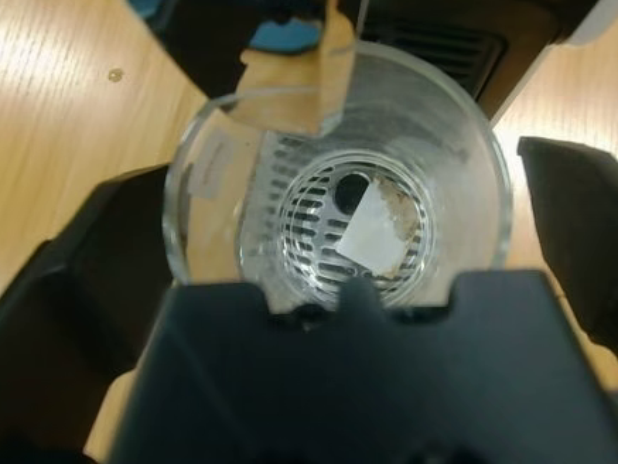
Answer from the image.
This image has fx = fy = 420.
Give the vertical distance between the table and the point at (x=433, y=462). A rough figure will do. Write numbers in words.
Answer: Fifteen centimetres
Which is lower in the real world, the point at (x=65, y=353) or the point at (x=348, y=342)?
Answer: The point at (x=65, y=353)
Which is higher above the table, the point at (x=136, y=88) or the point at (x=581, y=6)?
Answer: The point at (x=581, y=6)
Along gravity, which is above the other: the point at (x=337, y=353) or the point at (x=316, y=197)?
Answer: The point at (x=337, y=353)
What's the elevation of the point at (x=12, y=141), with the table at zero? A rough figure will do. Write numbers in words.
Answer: Zero centimetres
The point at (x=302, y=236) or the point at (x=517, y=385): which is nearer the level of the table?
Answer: The point at (x=302, y=236)
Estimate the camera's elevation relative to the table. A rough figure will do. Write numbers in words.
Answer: Nineteen centimetres
